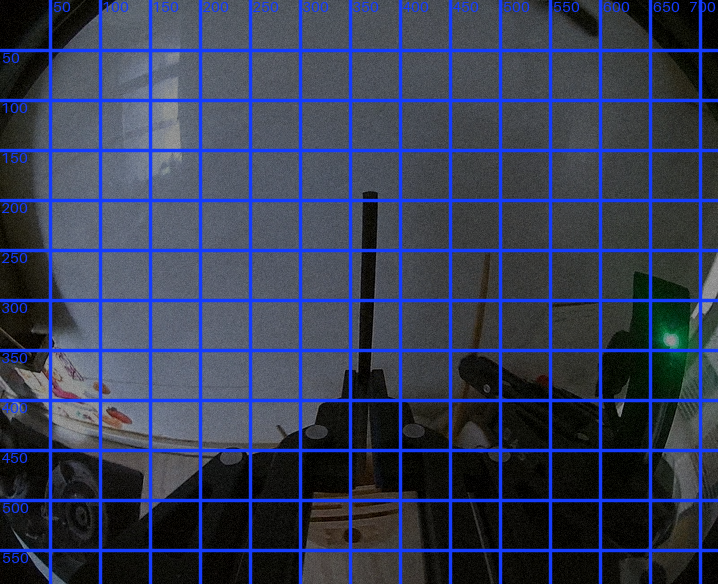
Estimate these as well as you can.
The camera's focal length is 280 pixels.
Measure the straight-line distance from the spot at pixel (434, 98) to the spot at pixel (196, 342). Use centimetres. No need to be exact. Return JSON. {"answer_cm": 32}
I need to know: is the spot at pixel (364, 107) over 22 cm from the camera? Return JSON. {"answer": false}
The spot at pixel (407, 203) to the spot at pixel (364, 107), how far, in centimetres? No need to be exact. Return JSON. {"answer_cm": 8}
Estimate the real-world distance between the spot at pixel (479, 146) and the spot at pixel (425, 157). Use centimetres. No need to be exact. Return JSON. {"answer_cm": 5}
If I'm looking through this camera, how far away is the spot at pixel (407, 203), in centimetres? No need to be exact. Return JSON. {"answer_cm": 21}
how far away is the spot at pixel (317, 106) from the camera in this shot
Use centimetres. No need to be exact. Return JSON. {"answer_cm": 15}
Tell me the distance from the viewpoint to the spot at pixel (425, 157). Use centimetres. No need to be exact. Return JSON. {"answer_cm": 19}
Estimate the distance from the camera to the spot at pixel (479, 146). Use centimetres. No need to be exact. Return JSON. {"answer_cm": 18}
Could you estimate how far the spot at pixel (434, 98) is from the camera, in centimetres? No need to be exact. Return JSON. {"answer_cm": 16}
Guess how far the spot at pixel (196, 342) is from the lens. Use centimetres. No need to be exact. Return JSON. {"answer_cm": 26}
